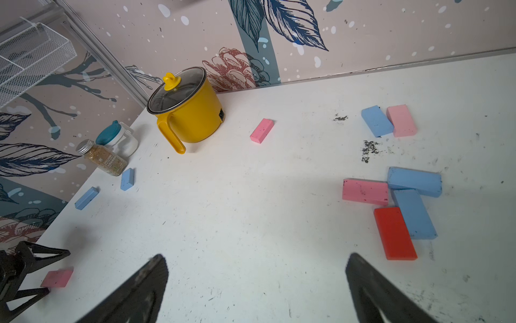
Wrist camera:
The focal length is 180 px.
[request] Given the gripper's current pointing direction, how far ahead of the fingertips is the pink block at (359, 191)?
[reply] Looking down the gripper's axis, the fingertips are behind the pink block at (359, 191) by 16.9 centimetres.
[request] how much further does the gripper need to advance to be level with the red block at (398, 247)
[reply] Along where the gripper points, the separation between its tips and the red block at (398, 247) is 9.7 centimetres.
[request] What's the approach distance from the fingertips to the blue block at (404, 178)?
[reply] The blue block at (404, 178) lies ahead of the gripper tips, along the gripper axis, by 16.7 centimetres.
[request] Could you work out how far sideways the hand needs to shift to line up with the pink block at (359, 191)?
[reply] With respect to the gripper tips, the lateral displacement of the pink block at (359, 191) is 15.6 centimetres right.
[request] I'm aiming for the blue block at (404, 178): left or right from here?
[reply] To line up with the blue block at (404, 178), the gripper must shift right.
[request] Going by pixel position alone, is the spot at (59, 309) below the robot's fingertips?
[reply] Yes.
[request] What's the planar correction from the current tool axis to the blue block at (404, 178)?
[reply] To line the gripper up with the blue block at (404, 178) in its own frame, it should move 21.7 centimetres right and 5.6 centimetres down.
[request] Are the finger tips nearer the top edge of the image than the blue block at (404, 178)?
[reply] No.
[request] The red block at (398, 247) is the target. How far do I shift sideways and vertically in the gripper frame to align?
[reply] The alignment correction needed for the red block at (398, 247) in the gripper frame is 17.8 centimetres right and 10.6 centimetres down.
